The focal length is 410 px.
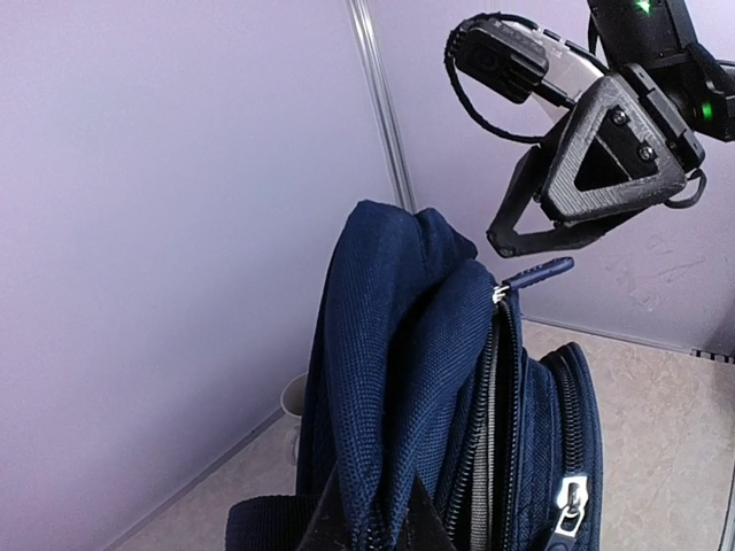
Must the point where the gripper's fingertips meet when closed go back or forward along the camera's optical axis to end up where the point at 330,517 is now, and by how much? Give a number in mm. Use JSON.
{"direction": "back", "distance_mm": 27}

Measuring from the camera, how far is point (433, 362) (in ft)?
0.345

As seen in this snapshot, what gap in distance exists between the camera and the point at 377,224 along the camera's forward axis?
0.456 feet

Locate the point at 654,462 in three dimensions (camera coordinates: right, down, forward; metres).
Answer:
(0.383, 0.249, 0.411)

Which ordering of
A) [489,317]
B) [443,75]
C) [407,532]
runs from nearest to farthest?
1. [407,532]
2. [489,317]
3. [443,75]

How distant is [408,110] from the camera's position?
0.804 m

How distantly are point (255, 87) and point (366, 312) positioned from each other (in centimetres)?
62.1

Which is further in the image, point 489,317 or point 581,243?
point 581,243

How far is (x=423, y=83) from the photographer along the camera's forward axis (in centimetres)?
74.6

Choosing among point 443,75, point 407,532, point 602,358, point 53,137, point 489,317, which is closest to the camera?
point 407,532

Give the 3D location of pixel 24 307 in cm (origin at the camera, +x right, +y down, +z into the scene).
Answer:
(-44.7, 4.0, 39.3)

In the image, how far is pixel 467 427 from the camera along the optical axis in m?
0.108

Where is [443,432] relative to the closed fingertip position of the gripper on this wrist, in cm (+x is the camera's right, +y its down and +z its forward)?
(1.9, -0.8, 1.0)

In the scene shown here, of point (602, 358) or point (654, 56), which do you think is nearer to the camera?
point (654, 56)

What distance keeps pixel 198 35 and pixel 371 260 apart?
1.949 ft

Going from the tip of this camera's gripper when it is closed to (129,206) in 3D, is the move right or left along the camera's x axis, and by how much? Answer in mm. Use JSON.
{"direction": "left", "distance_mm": 332}

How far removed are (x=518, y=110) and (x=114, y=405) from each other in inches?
32.31

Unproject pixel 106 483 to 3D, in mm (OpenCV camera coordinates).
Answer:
(-412, 325, 486)

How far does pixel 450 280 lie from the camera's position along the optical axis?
0.447 ft

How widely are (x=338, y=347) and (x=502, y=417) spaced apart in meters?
0.055

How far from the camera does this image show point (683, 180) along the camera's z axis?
5.97 inches

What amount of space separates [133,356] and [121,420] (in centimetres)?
10.5

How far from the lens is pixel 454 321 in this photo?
0.388 ft

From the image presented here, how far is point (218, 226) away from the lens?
600 mm

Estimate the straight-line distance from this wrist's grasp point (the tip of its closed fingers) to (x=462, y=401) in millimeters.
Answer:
36

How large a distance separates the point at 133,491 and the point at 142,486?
0.065 ft

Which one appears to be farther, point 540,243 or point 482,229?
point 482,229
